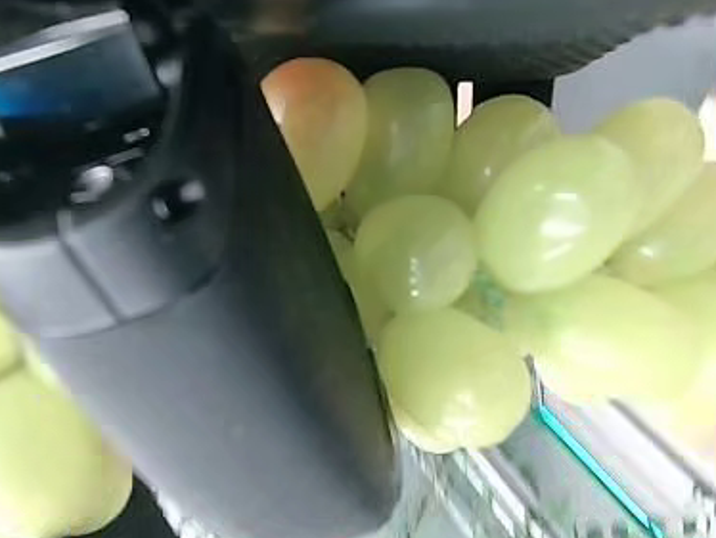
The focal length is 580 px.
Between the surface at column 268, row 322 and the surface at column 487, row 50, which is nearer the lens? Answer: surface at column 268, row 322
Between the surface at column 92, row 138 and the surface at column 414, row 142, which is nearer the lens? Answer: surface at column 92, row 138
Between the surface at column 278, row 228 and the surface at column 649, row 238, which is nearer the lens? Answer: surface at column 278, row 228
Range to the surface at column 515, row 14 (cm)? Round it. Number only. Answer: 6
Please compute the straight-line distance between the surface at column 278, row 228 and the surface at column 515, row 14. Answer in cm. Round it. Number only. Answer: 3
